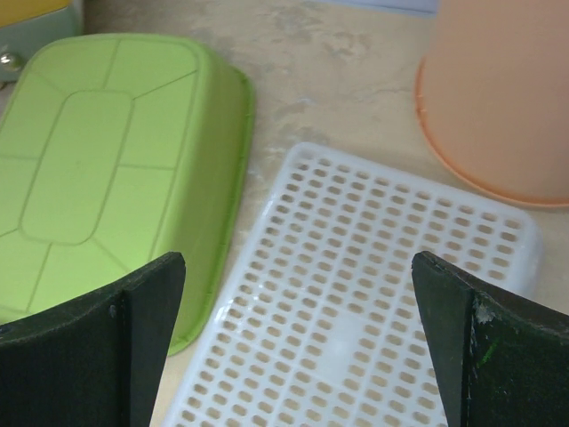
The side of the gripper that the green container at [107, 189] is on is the left.
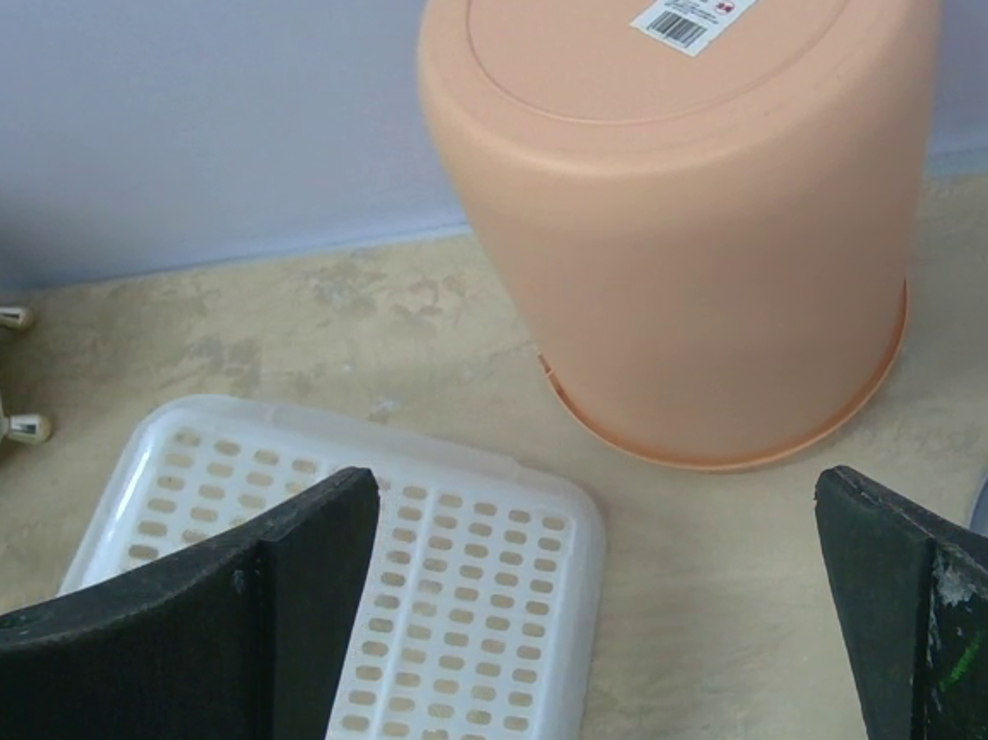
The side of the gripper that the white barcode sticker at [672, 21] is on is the right.
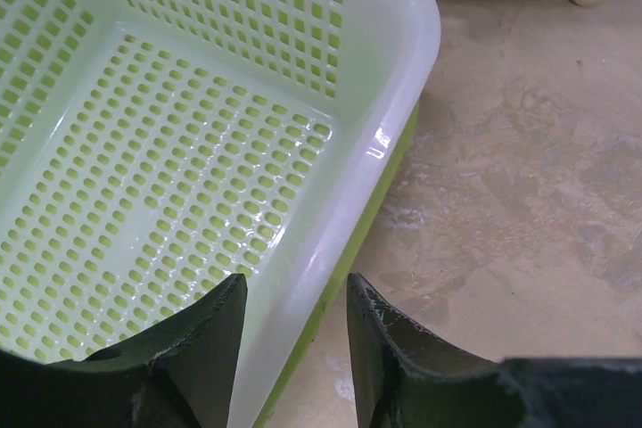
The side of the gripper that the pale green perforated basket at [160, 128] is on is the left.
